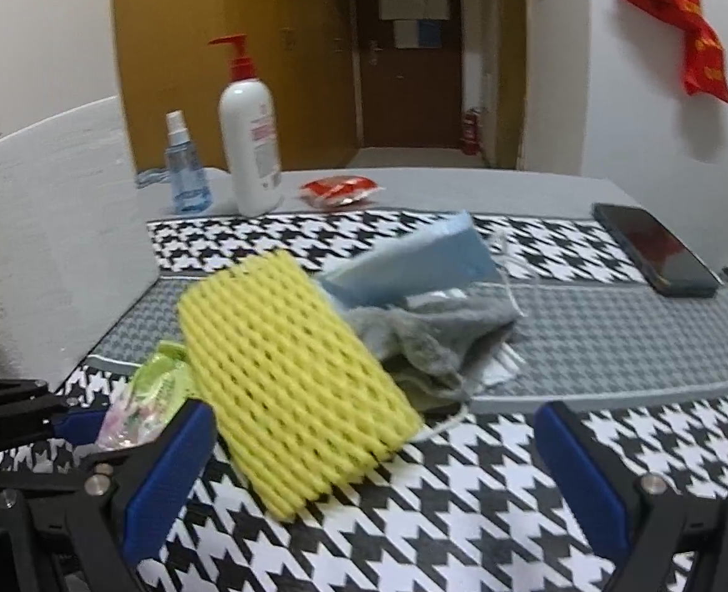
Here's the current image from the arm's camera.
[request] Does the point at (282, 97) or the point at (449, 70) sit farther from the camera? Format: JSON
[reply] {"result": "point at (449, 70)"}
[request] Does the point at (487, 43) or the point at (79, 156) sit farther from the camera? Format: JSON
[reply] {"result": "point at (487, 43)"}
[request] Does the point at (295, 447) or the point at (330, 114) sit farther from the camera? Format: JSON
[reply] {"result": "point at (330, 114)"}
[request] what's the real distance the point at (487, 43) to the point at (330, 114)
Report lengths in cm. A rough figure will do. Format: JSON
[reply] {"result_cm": 148}
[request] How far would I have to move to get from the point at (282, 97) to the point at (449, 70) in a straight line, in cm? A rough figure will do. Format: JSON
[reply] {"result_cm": 222}
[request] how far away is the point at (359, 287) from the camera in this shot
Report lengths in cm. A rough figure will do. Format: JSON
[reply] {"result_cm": 21}
